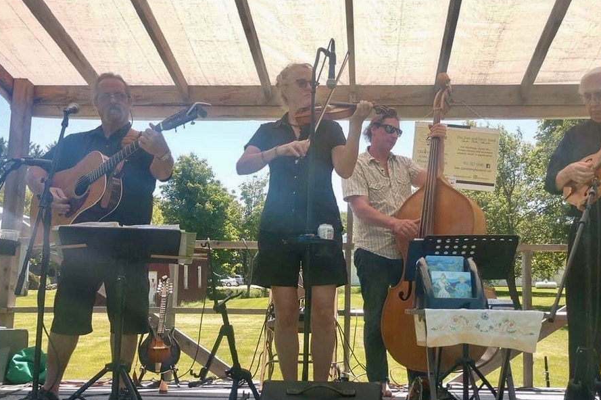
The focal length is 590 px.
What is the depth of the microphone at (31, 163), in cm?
286.7
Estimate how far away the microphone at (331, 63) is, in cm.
273.0
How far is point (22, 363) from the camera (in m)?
4.359
